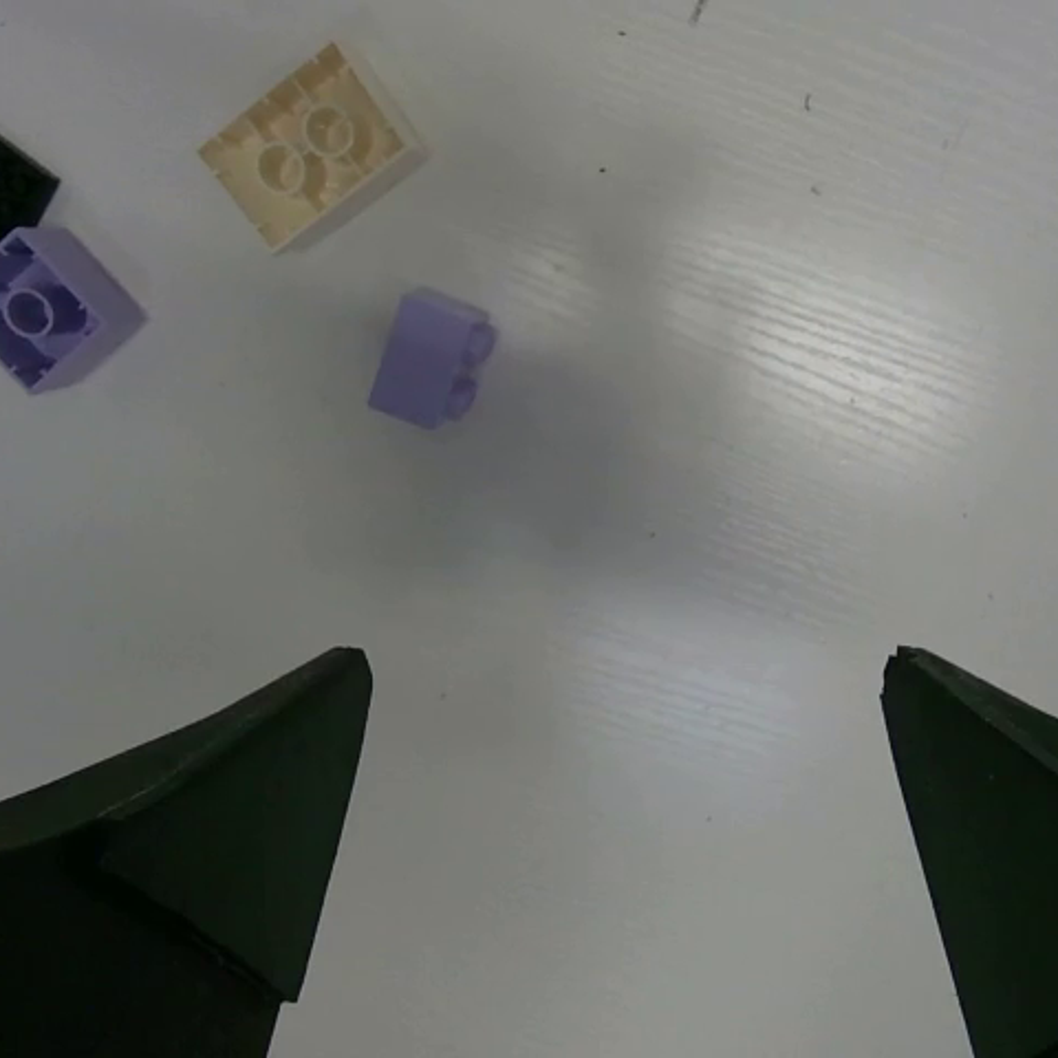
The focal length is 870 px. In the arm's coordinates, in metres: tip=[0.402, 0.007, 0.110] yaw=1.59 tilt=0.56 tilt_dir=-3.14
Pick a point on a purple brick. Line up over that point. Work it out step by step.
Purple brick: pixel (38, 298)
Going straight down, the gripper lands at: (623, 491)
Error right in the image ≈ -0.156 m
Error up in the image ≈ 0.061 m
Image right, in the arm's axes = (cos(yaw), sin(yaw)) = (cos(1.59), sin(1.59)) = (-0.019, 1.000)
Image up, in the arm's axes = (-sin(yaw), cos(yaw)) = (-1.000, -0.019)
Move = error right * image right + error up * image up = -0.156 * (-0.019, 1.000) + 0.061 * (-1.000, -0.019) = (-0.058, -0.157) m
Goal = tip + move = (0.402, 0.007) + (-0.058, -0.157) = (0.344, -0.150) m
Distance to move = sqrt((-0.058)^2 + (-0.157)^2) = 0.167 m
Lined up before the move (within 0.02 m)? 0.167 >= 0.02, so no
